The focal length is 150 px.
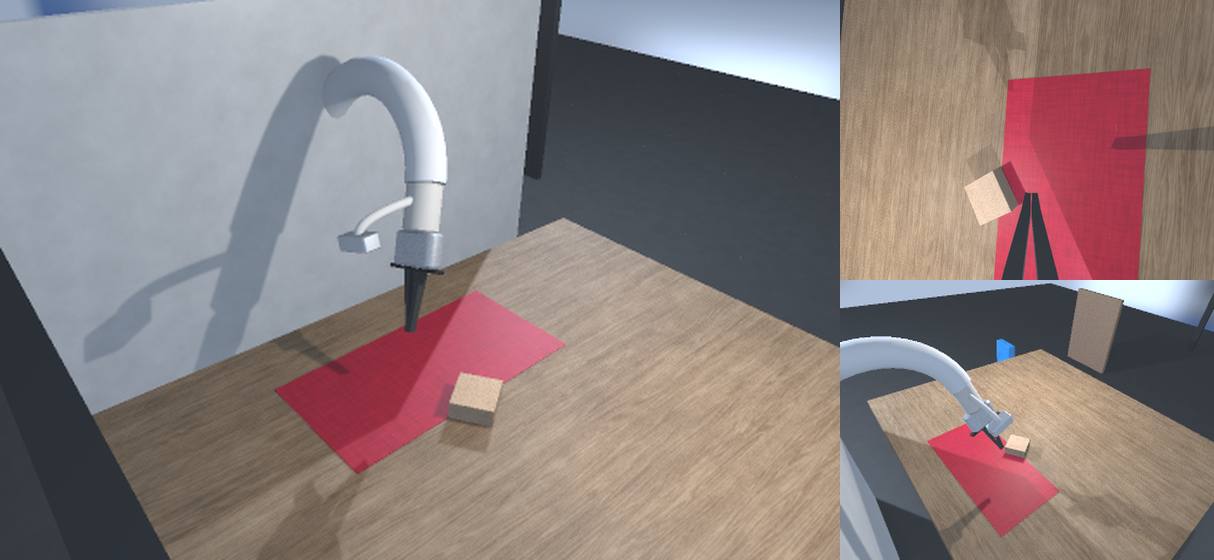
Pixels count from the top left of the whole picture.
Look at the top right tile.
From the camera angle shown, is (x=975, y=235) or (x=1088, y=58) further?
(x=975, y=235)

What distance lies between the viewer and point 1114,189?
0.22 metres

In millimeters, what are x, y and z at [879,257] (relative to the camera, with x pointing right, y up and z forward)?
(-402, -322, 402)

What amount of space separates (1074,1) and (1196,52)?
19.8 centimetres

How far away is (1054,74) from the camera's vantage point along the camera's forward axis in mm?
262

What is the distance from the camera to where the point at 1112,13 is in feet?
0.77

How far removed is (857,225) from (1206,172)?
2.660 ft

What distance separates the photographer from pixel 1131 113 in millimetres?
220

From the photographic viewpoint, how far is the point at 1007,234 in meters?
0.28

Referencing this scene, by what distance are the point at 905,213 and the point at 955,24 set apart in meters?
0.48

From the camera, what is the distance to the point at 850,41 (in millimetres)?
491

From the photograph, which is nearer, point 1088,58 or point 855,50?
point 1088,58

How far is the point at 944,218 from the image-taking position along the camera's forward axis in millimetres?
333

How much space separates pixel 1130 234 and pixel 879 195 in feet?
1.97

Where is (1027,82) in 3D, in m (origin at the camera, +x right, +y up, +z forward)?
(0.001, 0.108, 0.277)

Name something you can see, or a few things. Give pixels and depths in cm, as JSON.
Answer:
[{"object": "box", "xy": [991, 196], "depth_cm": 25.7}]

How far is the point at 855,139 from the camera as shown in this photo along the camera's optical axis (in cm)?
46.1

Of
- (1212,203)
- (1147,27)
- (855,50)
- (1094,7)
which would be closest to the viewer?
(1212,203)
